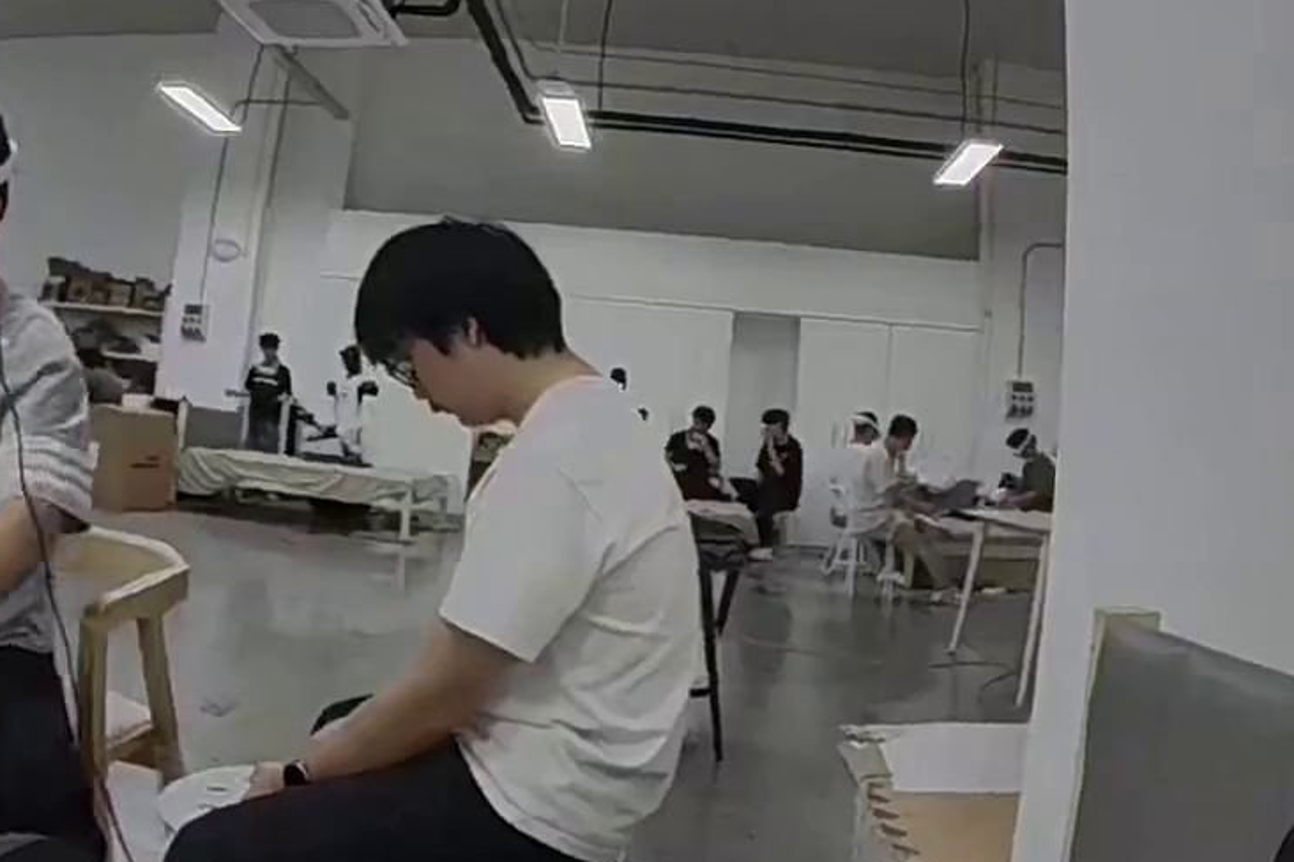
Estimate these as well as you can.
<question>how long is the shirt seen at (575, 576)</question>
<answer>49.6 cm</answer>
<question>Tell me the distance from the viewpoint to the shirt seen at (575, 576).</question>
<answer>102.2 cm</answer>
